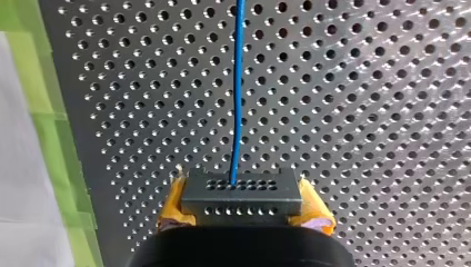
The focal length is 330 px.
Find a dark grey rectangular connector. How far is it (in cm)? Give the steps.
Location: (259, 201)
Endpoints: (182, 196), (300, 196)
Size in pixels = 300 - 182 = 118 px
True size ≈ 4.1 cm
Depth = focal length · true size / size in pixels = 330 · 4.1 / 118 = 11.5 cm
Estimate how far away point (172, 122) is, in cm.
33.4
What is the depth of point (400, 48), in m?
0.284
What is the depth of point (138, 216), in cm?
39.6
